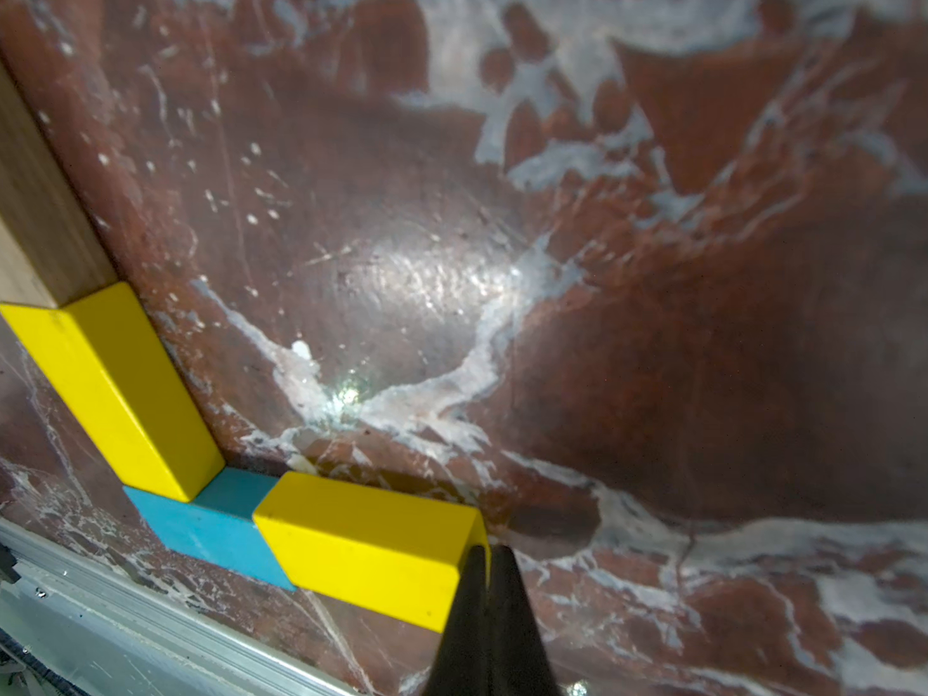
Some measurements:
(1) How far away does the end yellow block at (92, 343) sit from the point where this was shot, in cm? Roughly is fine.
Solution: 10 cm
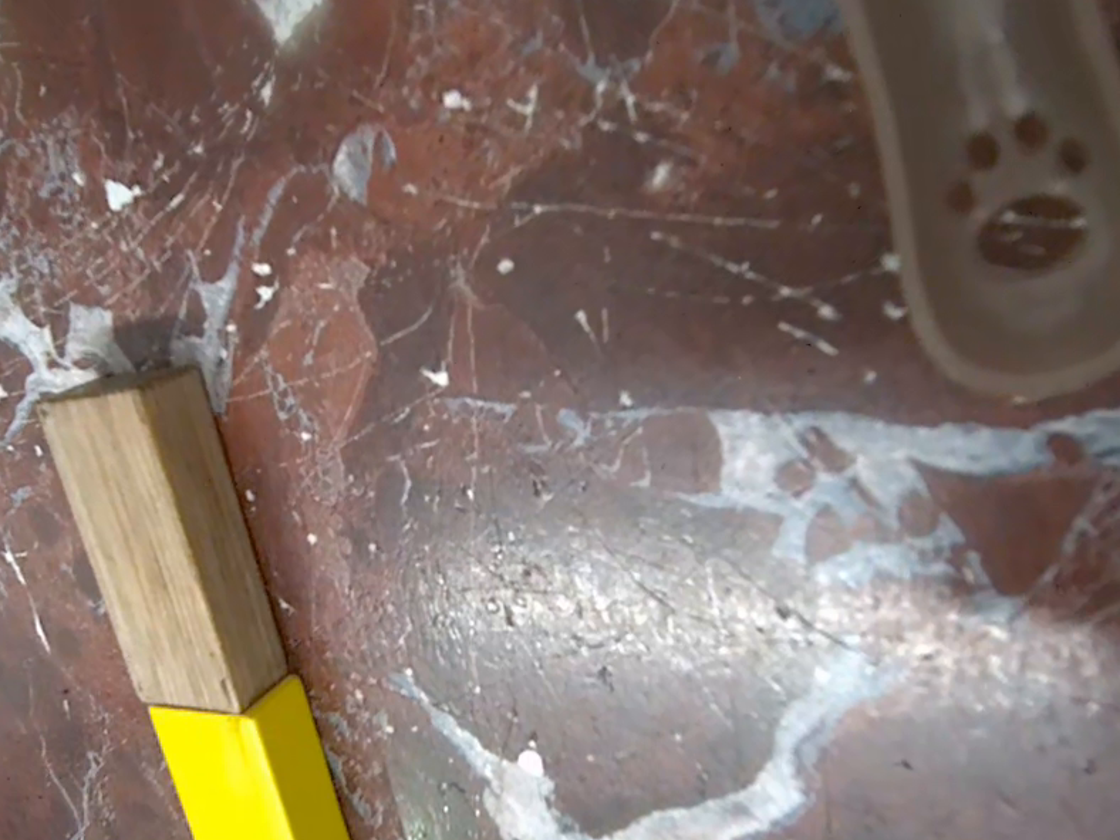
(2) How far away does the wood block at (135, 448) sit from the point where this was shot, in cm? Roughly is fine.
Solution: 17 cm
